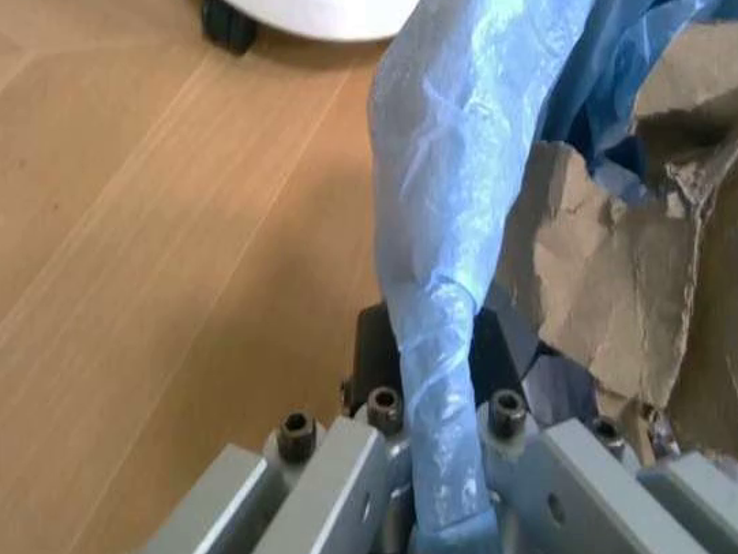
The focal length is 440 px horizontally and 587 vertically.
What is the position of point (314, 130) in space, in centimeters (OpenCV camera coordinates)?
(-6.0, -12.2, 49.5)

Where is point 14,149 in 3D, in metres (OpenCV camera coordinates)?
(-0.344, -0.092, 0.437)

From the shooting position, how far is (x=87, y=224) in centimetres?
42.4

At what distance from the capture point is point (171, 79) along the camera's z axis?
0.49 metres

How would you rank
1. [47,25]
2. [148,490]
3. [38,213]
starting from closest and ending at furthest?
[148,490]
[38,213]
[47,25]

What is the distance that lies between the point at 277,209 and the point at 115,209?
0.15m

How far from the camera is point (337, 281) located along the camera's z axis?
44.2 cm

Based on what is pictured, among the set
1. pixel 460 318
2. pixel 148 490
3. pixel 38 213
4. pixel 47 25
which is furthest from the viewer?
pixel 47 25

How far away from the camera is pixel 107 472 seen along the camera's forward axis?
35.9cm

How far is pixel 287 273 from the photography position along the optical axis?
436 millimetres

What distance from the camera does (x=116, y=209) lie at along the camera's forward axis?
43.2cm

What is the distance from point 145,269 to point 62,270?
0.232 ft

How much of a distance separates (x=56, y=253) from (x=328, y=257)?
248 mm

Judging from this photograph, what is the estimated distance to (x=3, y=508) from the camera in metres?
0.34

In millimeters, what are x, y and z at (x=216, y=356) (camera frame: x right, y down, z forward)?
(-138, 54, 401)

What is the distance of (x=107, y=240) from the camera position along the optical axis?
16.57 inches

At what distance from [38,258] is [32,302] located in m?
0.03

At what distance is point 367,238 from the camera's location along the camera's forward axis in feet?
1.51

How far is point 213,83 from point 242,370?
0.25 meters

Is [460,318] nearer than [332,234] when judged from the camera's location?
Yes

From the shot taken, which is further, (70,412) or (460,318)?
(70,412)

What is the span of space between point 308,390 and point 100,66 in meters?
0.35

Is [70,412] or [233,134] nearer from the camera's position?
[70,412]
